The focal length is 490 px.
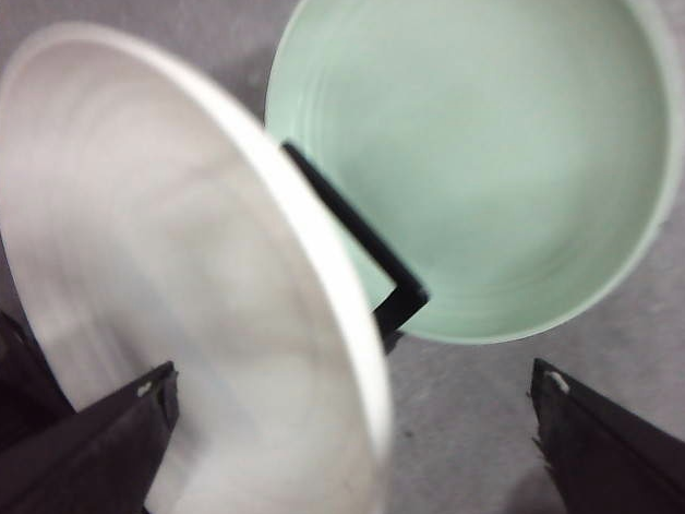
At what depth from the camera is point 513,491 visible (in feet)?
0.916

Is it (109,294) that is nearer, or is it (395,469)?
(109,294)

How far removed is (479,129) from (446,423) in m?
0.167

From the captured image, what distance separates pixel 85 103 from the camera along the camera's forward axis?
0.179 metres

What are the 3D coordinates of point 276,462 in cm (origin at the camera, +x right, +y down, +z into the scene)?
(-2.5, 7.9, 19.2)

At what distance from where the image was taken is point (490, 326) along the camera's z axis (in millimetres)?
253

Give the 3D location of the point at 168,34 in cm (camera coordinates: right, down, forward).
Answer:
(-12.6, -16.1, 36.4)

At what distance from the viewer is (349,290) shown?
11.6cm

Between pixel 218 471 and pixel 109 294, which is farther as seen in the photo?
pixel 109 294

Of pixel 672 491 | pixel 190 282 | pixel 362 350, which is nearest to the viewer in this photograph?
pixel 672 491

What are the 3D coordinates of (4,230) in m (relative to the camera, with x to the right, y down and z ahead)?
(-0.161, -0.012, 0.241)

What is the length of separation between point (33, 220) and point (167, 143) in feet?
0.365

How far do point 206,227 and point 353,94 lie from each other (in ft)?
0.470

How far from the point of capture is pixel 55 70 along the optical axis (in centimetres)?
17.2

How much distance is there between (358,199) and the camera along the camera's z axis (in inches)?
11.59

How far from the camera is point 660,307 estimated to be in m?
0.344

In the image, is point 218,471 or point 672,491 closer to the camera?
point 672,491

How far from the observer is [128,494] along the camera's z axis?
0.329 feet

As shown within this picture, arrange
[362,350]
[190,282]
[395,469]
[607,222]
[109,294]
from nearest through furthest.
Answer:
1. [362,350]
2. [190,282]
3. [607,222]
4. [109,294]
5. [395,469]

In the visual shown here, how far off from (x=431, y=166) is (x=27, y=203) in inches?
7.73

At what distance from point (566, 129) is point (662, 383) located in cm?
20.3

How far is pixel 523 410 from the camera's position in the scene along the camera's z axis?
29.9 cm

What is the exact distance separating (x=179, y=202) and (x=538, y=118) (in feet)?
0.539
